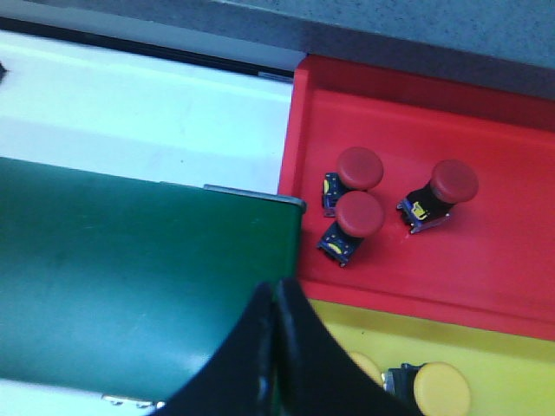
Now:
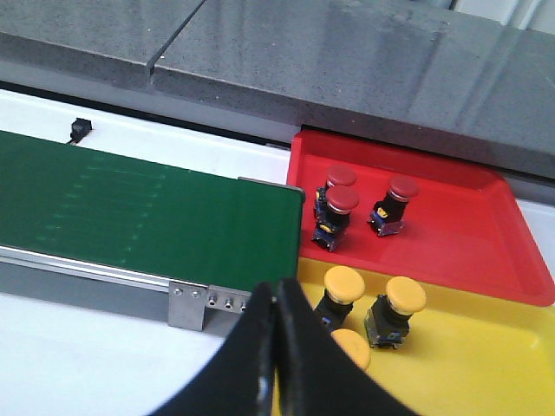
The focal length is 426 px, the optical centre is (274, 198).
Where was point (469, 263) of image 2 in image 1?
[533, 267]
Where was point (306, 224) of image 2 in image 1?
[310, 221]
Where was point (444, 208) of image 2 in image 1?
[508, 172]
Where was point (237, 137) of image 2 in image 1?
[216, 64]
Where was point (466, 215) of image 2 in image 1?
[539, 182]
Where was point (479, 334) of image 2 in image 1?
[531, 387]
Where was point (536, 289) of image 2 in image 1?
out of view
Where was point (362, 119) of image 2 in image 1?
[402, 47]
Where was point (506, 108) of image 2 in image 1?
out of view
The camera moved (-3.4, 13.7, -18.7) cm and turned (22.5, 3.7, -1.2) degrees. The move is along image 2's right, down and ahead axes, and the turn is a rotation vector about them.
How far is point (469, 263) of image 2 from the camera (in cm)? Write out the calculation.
Match in image 1: (533, 267)
Lens distortion: small
With the camera's turn undone = (533, 267) rotated by (-22.5, -3.7, 1.2) degrees = (530, 460)
Disparity in y = 460 − 263 = 197 px
Pixels from centre = 460 − 198 = 262 px
Depth = (focal length × move down − pixels from centre × move ahead) ÷ disparity = (426 × 13.7 − 262 × (-18.7)) ÷ 197 = (5836.2 − (-4899.4)) ÷ 197 = 10735.6 ÷ 197 = 54.5 cm
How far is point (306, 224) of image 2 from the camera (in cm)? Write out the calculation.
Match in image 1: (310, 221)
Lens distortion: small
With the camera's turn undone = (310, 221) rotated by (-22.5, -3.7, 1.2) degrees = (282, 402)
Disparity in y = 402 − 224 = 178 px
Pixels from centre = 402 − 198 = 204 px
Depth = (focal length × move down − pixels from centre × move ahead) ÷ disparity = (426 × 13.7 − 204 × (-18.7)) ÷ 178 = (5836.2 − (-3814.8)) ÷ 178 = 9651 ÷ 178 = 54.2 cm
